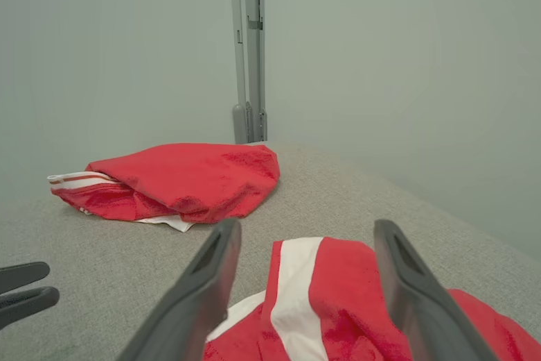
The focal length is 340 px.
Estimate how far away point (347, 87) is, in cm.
79.5
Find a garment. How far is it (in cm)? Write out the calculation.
Location: (180, 185)
Edges: (50, 187), (274, 187)
Apparent size = 274 - 50 = 224 px
True size ≈ 23.7 cm
Distance from the camera = focal length × true size / apparent size = 340 × 23.7 / 224 = 36.0 cm
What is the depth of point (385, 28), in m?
0.677
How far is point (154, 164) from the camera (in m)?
0.382
